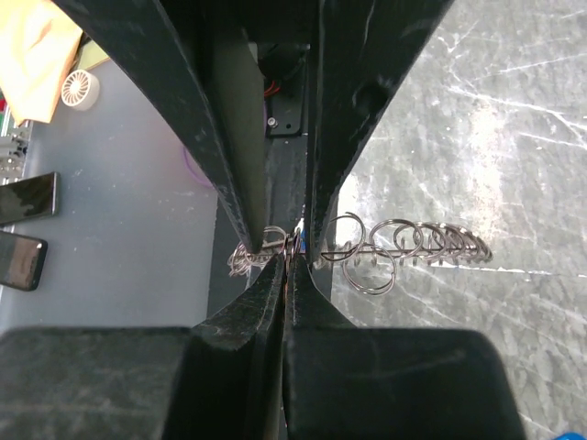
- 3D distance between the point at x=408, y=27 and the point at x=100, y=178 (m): 0.576
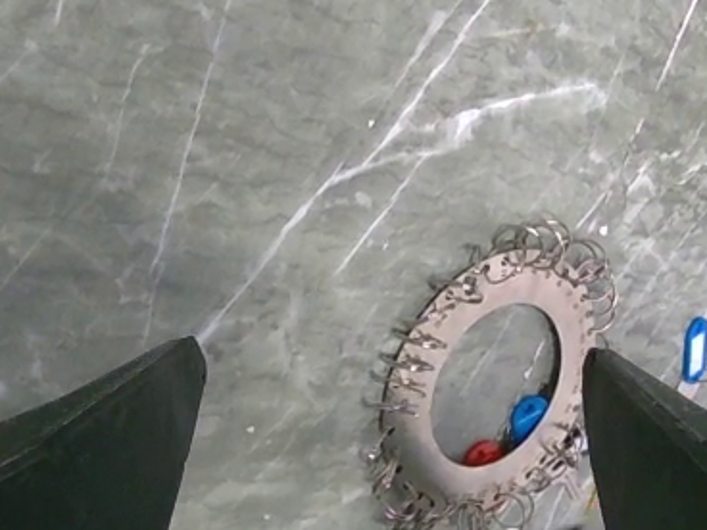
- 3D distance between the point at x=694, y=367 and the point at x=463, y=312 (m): 0.229
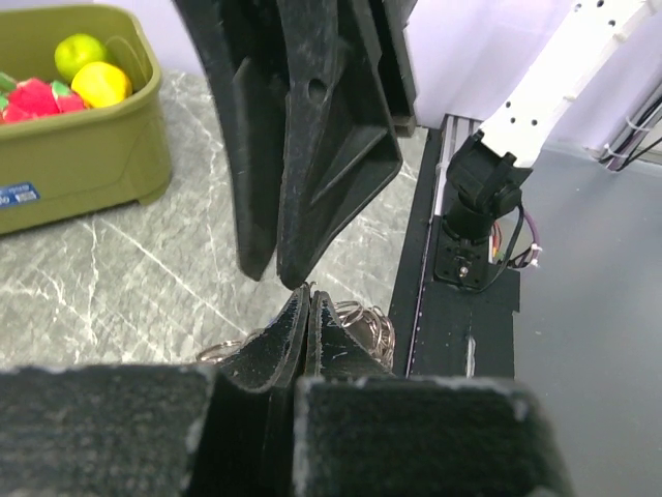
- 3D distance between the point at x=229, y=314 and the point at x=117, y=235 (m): 0.196
